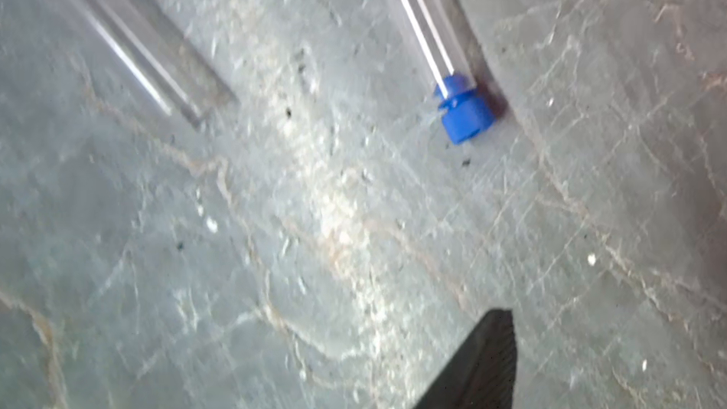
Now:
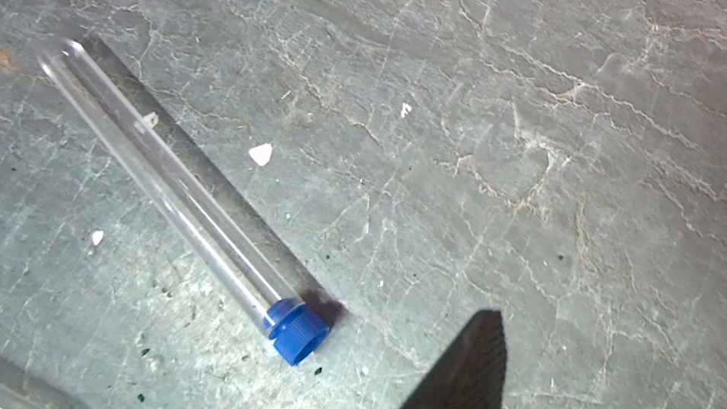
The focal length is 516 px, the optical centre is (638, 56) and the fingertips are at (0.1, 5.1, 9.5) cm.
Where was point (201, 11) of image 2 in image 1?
out of view
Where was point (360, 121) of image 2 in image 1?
out of view
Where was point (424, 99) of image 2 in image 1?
out of view
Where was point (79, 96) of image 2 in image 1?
out of view
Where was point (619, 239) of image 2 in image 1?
out of view
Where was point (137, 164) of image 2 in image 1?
out of view
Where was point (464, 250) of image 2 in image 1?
[644, 105]
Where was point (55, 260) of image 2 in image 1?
out of view
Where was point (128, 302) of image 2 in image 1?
[296, 10]
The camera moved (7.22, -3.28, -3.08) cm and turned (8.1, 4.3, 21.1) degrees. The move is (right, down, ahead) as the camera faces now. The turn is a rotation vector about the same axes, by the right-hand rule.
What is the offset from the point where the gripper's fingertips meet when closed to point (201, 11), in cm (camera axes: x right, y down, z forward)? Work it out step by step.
Match in image 1: out of view, so can't triangulate
Depth ≈ 23.2 cm
Right of the camera = (x - centre x) * depth / focal length = (201 - 638) * 23.2 / 516 = -19.6 cm
Down from the camera = (y - centre y) * depth / focal length = (11 - 56) * 23.2 / 516 = -2.0 cm
Offset = (right, down, depth) - fingertips = (-19.6, -2.0, 23.2) - (0.1, 5.1, 9.5) = (-19.7, -7.1, 13.7) cm
Between the fingers? no
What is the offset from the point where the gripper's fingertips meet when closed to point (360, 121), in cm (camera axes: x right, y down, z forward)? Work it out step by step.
Match in image 1: out of view, so can't triangulate
Depth ≈ 22.6 cm
Right of the camera = (x - centre x) * depth / focal length = (360 - 638) * 22.6 / 516 = -12.2 cm
Down from the camera = (y - centre y) * depth / focal length = (121 - 56) * 22.6 / 516 = 2.8 cm
Offset = (right, down, depth) - fingertips = (-12.2, 2.8, 22.6) - (0.1, 5.1, 9.5) = (-12.3, -2.3, 13.1) cm
Between the fingers? no
